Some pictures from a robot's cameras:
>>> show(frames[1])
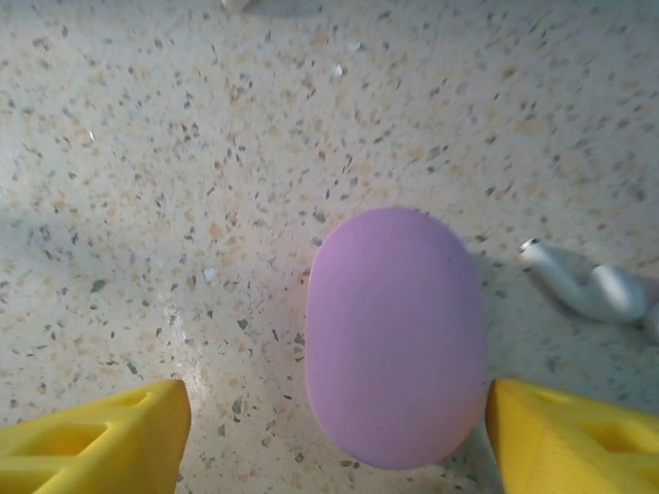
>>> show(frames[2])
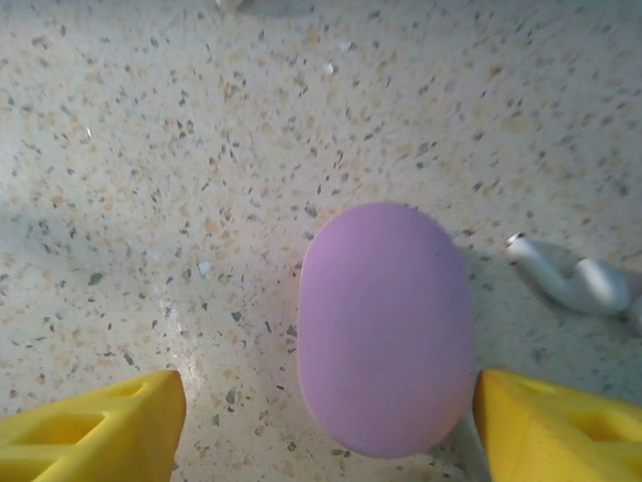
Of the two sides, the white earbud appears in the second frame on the right.
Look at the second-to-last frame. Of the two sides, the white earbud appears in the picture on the right.
